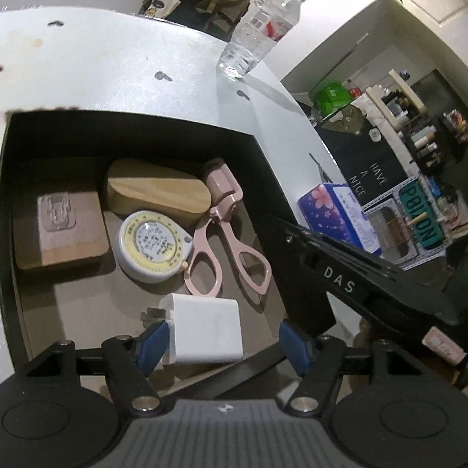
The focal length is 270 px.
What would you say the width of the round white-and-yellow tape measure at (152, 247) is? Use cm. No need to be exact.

about 5 cm

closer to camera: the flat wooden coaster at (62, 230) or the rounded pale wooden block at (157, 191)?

the flat wooden coaster

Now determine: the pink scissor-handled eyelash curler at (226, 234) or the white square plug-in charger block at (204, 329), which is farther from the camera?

the pink scissor-handled eyelash curler

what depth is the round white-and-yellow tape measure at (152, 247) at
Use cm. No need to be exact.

about 18 cm

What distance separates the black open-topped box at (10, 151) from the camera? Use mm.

about 112 mm

